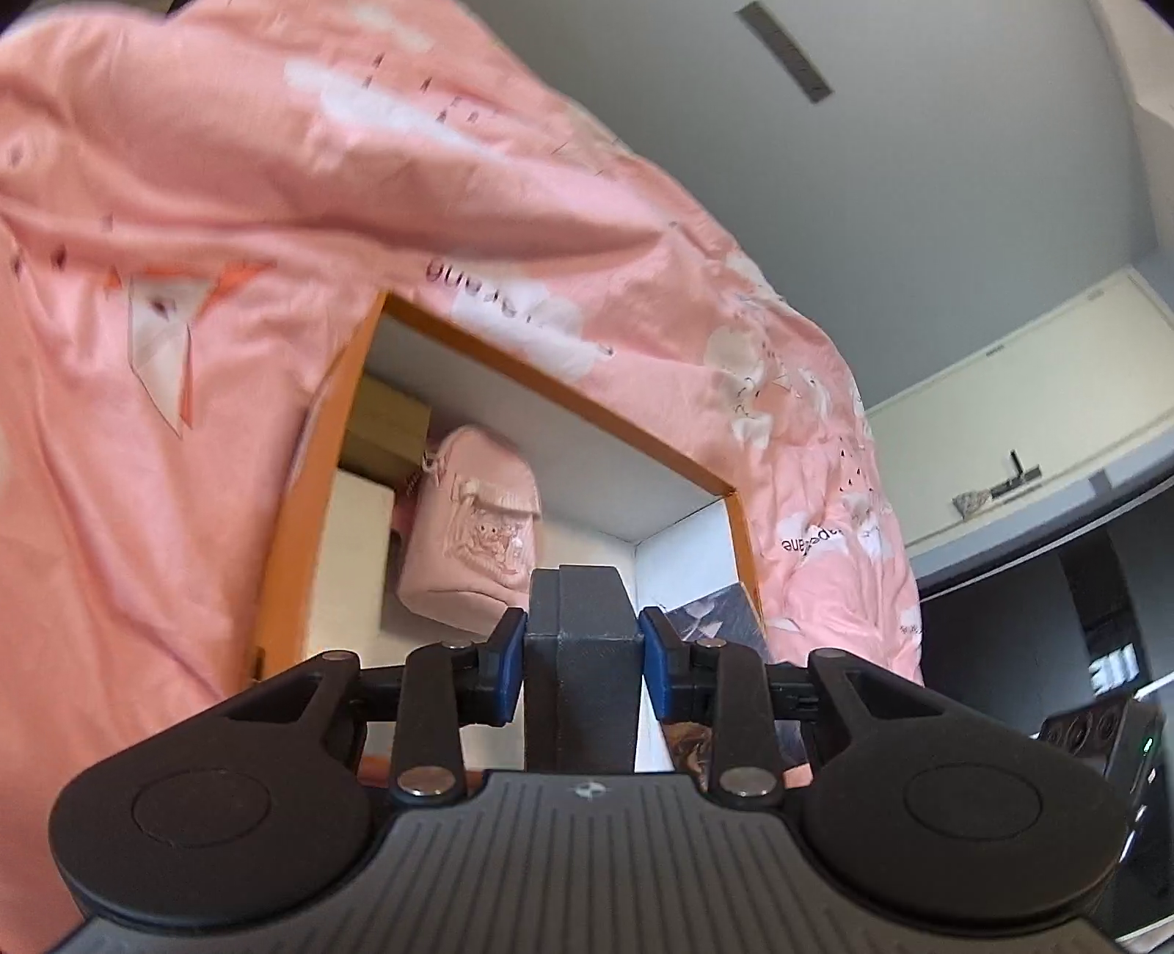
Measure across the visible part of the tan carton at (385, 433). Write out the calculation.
Physical size ≈ 5.3 cm
Opposite edges: (368, 479), (402, 391)
Size in the image = sqrt((402 - 368)^2 + (479 - 391)^2) = 94 px
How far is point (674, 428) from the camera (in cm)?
48.9
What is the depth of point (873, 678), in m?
0.083
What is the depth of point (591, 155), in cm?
72.8
